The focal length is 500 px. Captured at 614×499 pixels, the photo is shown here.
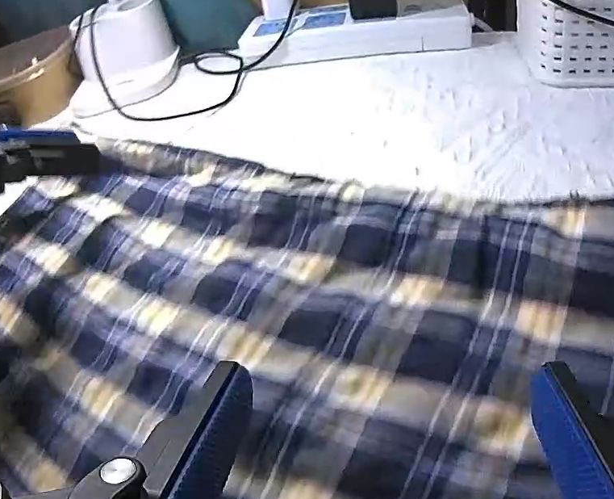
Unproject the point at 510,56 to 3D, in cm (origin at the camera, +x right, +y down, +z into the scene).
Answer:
(14.5, -14.3, 32.7)

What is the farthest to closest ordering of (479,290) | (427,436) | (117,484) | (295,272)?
(295,272) → (479,290) → (427,436) → (117,484)

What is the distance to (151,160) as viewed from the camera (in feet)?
0.968

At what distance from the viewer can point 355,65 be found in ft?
1.176

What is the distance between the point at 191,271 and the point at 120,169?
0.381ft

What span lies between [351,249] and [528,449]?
0.103 metres

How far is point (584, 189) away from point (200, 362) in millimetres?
195

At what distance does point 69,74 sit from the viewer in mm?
415

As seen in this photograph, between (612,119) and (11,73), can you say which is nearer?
(612,119)

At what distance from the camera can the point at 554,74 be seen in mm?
282

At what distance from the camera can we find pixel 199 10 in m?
0.393

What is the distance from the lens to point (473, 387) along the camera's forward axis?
0.152 meters

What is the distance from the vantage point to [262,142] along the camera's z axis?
12.13 inches

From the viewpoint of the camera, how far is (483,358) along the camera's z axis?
156 mm

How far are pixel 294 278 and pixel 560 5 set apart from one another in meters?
0.222

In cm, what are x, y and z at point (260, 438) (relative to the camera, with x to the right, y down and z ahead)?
(-1.7, 6.4, 16.2)

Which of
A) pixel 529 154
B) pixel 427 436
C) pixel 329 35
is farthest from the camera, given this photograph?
pixel 329 35

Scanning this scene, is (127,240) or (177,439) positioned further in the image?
(127,240)

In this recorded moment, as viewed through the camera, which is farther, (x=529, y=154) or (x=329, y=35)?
(x=329, y=35)

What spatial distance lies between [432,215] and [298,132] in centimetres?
13.9

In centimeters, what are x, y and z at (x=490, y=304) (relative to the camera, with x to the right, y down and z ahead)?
(6.5, 2.0, 16.9)

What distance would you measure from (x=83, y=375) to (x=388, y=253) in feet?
0.462

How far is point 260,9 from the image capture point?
411 millimetres
